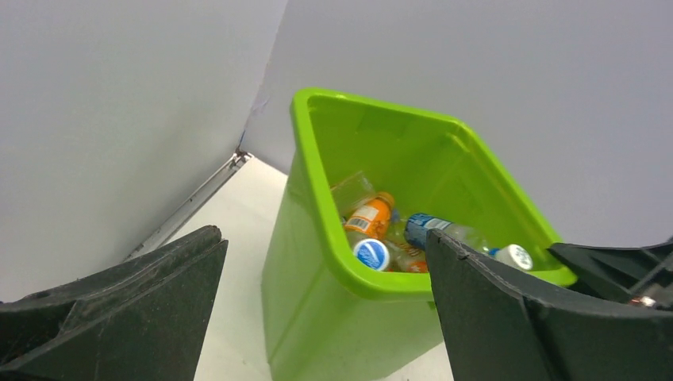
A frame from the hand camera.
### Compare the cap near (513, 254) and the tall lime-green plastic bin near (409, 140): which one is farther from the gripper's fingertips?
the tall lime-green plastic bin

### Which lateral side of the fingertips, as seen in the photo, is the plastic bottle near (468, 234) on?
right

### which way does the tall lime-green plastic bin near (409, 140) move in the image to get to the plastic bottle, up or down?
down

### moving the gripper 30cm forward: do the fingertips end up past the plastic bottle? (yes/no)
yes

